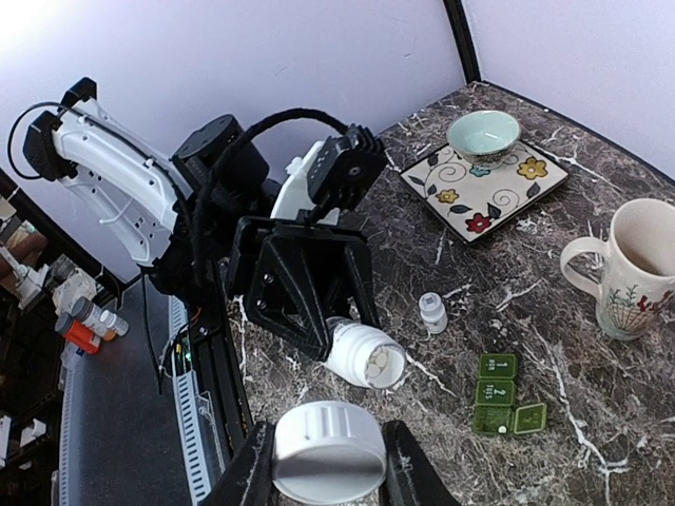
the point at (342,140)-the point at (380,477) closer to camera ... the point at (380,477)
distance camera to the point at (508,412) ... 31 centimetres
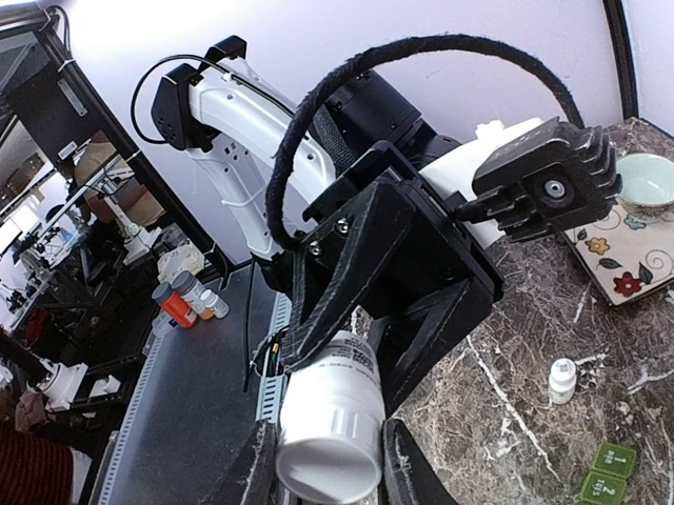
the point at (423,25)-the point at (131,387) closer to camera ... the point at (423,25)
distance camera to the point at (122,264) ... 338 centimetres
